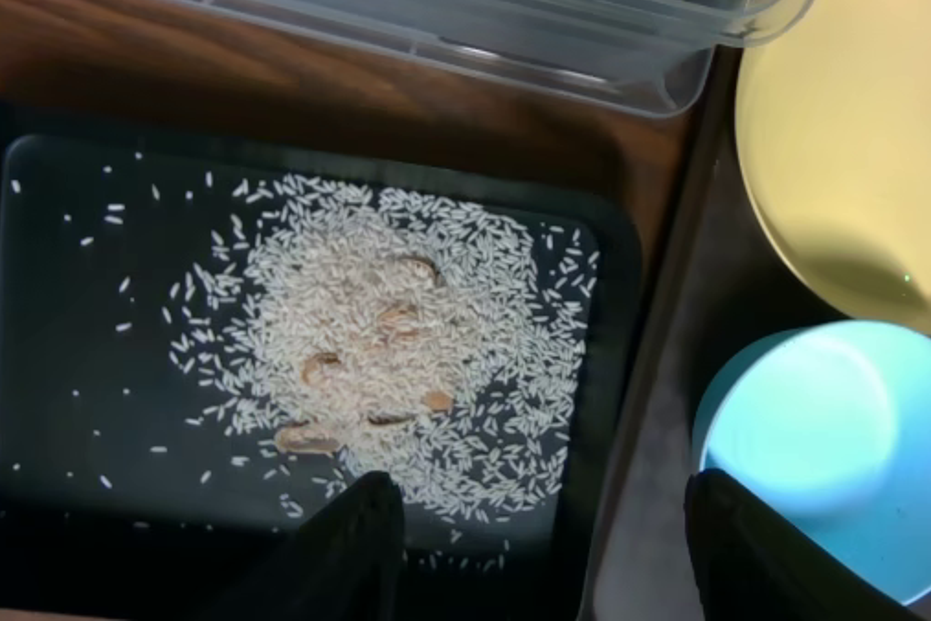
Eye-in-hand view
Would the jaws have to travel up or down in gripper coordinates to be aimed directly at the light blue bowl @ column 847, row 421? down
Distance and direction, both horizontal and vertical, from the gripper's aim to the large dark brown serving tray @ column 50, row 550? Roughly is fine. left: 21cm; down: 14cm
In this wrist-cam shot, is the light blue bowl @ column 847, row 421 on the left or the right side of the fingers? right
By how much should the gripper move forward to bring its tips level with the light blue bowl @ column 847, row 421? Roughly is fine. 15cm
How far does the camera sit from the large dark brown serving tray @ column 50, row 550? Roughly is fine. 25cm
